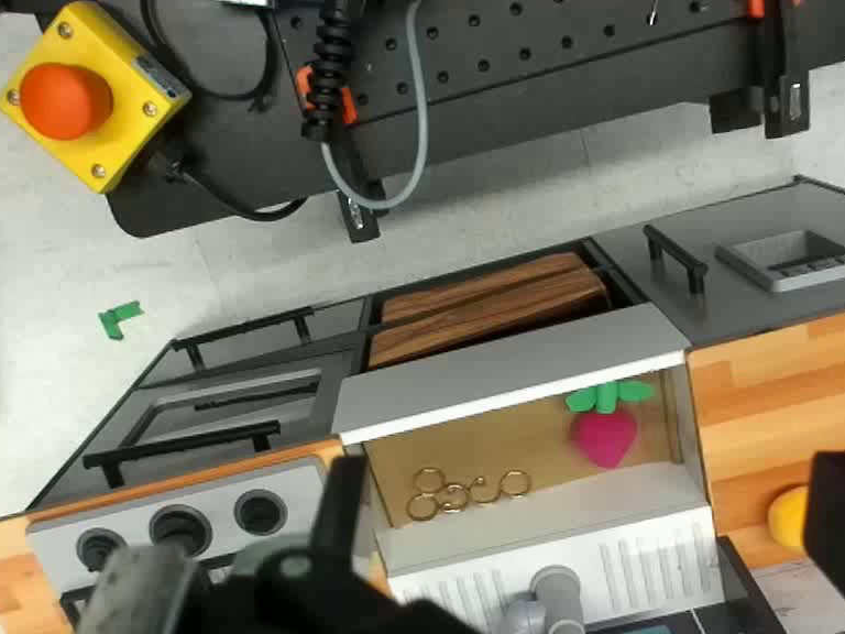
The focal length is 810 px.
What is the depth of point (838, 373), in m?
0.731
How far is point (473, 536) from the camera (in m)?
0.846
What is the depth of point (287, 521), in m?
0.783
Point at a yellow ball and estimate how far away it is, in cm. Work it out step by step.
Position in the image: (787, 507)
Opposite edges: (784, 546), (789, 490)
Apparent size = √((789 - 784)² + (546 - 490)²) = 56 px
Physical size ≈ 5.5 cm
Depth = focal length · physical size / apparent size = 810 · 5.5 / 56 = 79.6 cm
